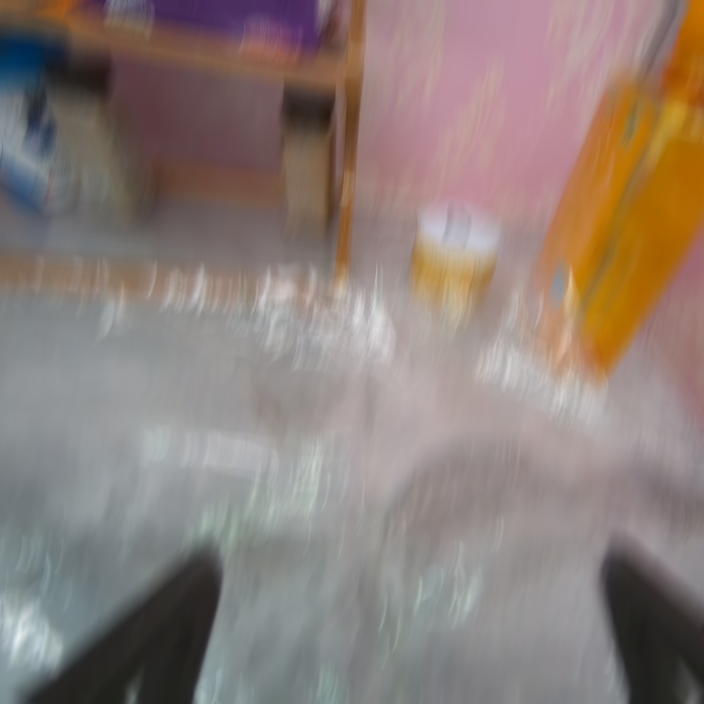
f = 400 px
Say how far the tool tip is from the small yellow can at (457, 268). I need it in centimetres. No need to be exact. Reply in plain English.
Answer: From the fingertips, the distance to the small yellow can at (457, 268) comes to 25 cm.
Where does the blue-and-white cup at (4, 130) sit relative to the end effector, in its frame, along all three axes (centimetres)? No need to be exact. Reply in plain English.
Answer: Using the gripper's own axes, the move from the fingertips to the blue-and-white cup at (4, 130) is 30 cm left, 9 cm up and 27 cm forward.
